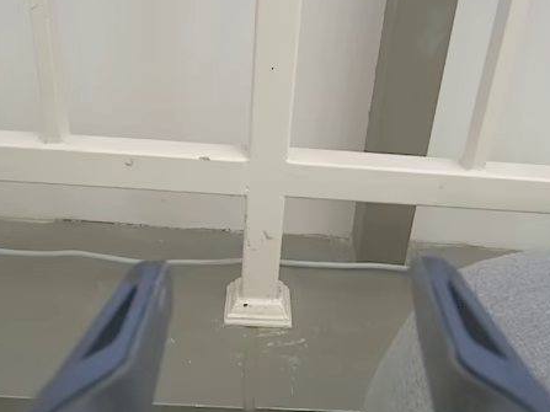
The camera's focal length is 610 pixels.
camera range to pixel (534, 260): 0.308 m
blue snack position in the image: blue snack not visible
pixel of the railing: (271, 156)
